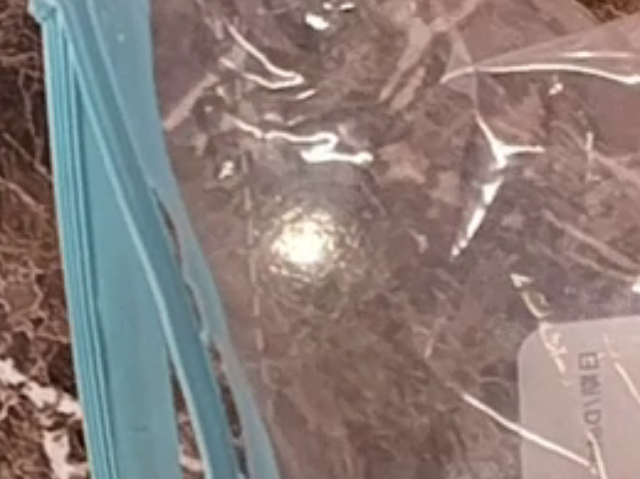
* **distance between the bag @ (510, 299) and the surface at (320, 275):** 5.2 cm
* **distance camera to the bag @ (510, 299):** 21.4 cm
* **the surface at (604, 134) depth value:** 21.8 cm
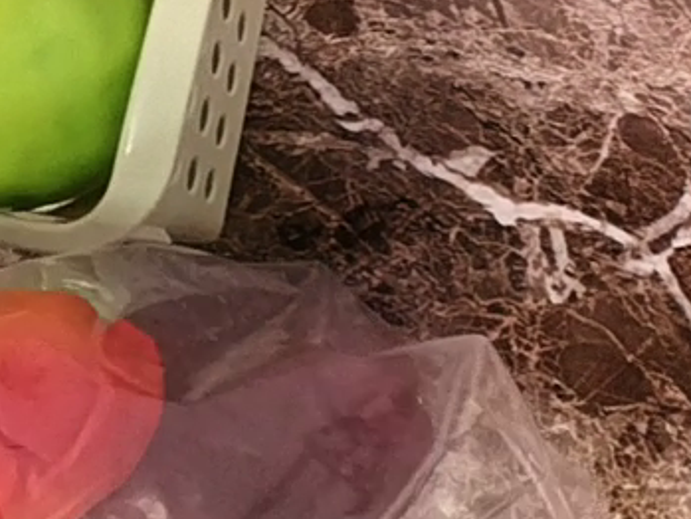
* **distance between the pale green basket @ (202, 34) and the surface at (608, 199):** 12.3 cm
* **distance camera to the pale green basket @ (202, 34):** 11.2 cm
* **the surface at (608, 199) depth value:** 18.2 cm
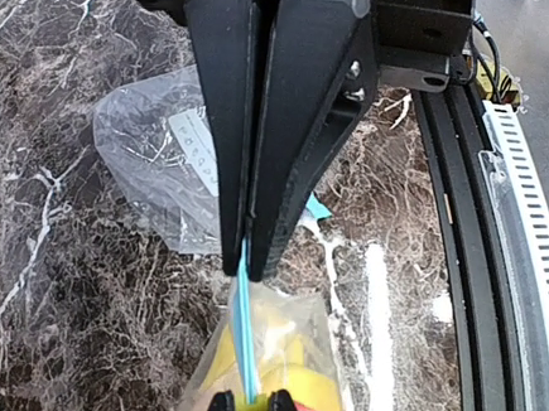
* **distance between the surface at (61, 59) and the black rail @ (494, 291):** 48.5 cm
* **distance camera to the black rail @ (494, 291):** 32.9 cm
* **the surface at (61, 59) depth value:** 41.5 cm
